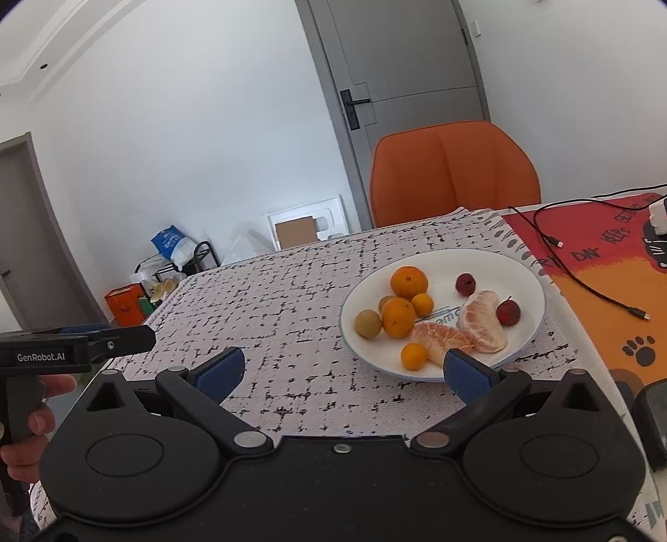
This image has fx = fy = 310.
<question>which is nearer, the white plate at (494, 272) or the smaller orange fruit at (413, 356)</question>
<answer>smaller orange fruit</answer>
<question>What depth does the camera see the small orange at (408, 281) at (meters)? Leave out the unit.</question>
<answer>0.339</answer>
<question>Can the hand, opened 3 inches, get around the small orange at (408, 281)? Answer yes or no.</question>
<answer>yes</answer>
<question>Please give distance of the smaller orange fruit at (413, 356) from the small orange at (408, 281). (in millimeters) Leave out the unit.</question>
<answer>103</answer>
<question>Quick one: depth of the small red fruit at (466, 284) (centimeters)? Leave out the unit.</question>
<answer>32.7</answer>
